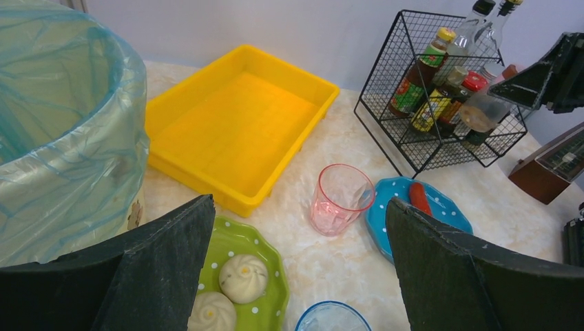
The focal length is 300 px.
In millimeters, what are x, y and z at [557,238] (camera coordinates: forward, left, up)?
(579, -514, -144)

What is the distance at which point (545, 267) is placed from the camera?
64 millimetres

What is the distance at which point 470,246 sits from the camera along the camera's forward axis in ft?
0.274

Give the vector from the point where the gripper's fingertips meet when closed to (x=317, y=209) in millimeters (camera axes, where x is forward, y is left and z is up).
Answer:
(286, -30, -44)

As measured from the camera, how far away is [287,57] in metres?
0.713

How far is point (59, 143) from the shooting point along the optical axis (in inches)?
6.83

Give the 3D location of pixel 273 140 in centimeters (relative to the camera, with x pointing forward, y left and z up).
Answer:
(57.3, 4.4, 4.9)

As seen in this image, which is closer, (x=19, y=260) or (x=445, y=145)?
(x=19, y=260)

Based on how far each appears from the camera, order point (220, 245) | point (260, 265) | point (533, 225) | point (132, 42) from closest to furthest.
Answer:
point (260, 265), point (220, 245), point (533, 225), point (132, 42)

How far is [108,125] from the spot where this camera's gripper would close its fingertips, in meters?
0.145

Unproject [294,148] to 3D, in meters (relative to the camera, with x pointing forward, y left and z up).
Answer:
(0.481, 0.004, 0.028)

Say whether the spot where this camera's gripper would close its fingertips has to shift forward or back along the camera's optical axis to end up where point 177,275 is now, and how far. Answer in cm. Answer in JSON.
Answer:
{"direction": "back", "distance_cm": 4.4}

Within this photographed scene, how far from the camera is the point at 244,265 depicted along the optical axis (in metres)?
0.356

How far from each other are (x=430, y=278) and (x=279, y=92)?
628 mm

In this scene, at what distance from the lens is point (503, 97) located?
1.507 ft

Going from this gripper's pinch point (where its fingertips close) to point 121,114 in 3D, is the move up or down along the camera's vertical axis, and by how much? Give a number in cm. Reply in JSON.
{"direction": "up", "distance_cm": 5.5}

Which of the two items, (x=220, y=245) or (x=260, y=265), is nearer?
(x=260, y=265)

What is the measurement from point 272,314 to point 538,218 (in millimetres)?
588

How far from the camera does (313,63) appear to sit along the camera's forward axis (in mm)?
734

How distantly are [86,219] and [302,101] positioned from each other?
1.723ft

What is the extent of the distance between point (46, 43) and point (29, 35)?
0.043 feet

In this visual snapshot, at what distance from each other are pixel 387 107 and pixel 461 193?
0.858ft

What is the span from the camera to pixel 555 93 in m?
0.404

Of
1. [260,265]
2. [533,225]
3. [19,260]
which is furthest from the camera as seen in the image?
[533,225]

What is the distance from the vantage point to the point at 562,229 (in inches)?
23.68

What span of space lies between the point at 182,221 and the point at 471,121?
56.8 cm
